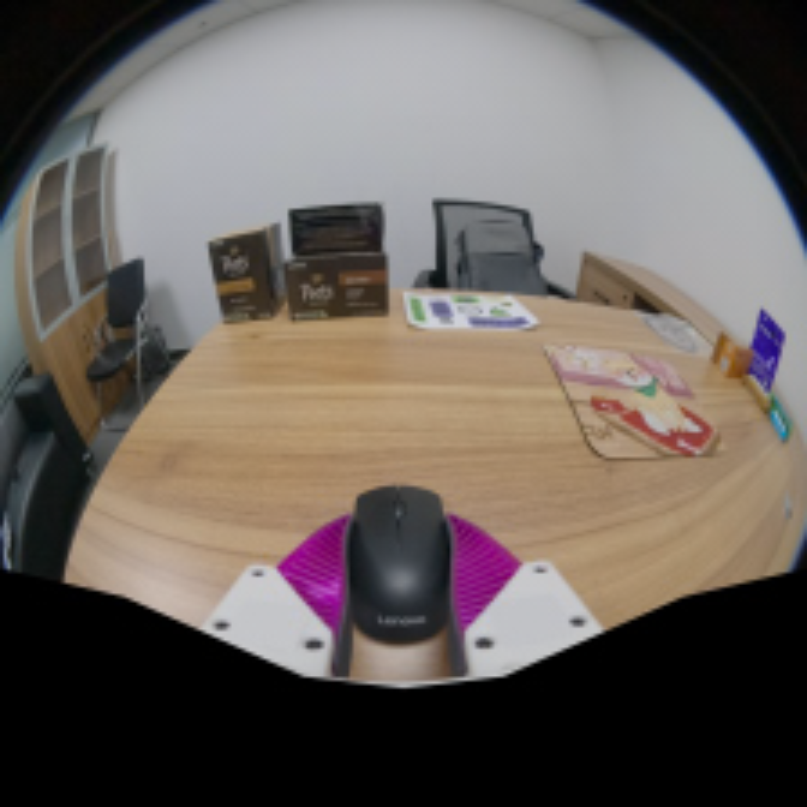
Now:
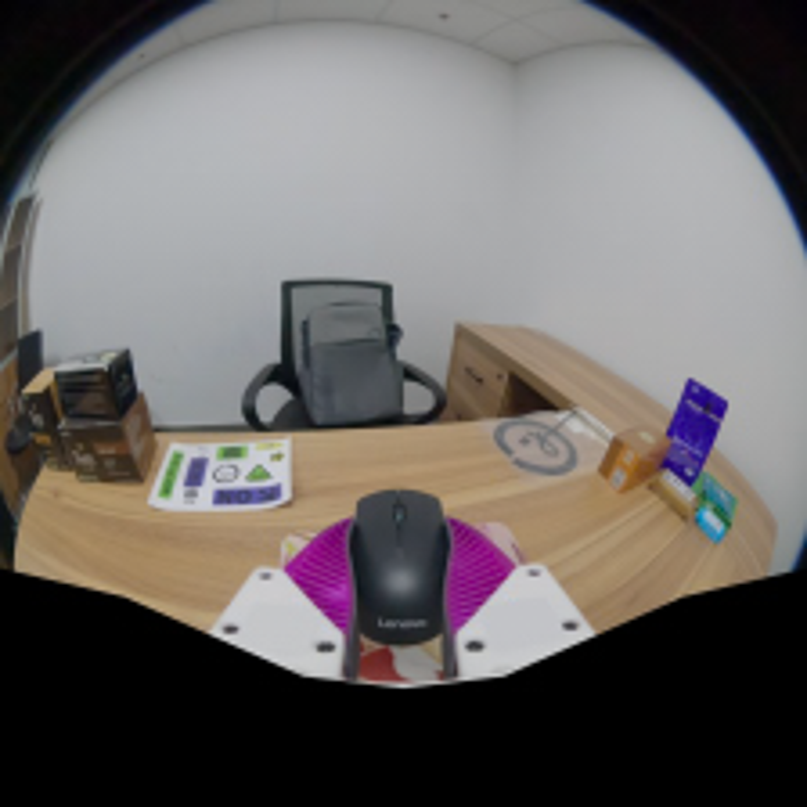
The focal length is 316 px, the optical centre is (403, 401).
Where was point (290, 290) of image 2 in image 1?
[440, 207]
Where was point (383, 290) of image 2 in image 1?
[523, 215]
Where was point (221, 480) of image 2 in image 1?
[469, 313]
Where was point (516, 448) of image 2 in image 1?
[660, 330]
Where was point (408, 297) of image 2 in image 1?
[536, 226]
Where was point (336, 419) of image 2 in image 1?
hidden
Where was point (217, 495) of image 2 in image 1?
[471, 321]
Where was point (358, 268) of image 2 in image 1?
[490, 197]
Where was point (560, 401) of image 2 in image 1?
[676, 318]
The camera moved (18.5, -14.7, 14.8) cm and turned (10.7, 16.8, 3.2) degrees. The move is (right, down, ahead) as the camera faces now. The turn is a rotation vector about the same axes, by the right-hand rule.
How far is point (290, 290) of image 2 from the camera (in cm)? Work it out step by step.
Same point in image 1: (440, 207)
Lens distortion: too large to triangulate
Depth ≈ 101.9 cm
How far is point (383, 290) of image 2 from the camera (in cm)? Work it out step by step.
Same point in image 1: (523, 215)
Lens distortion: too large to triangulate
Depth ≈ 115.4 cm
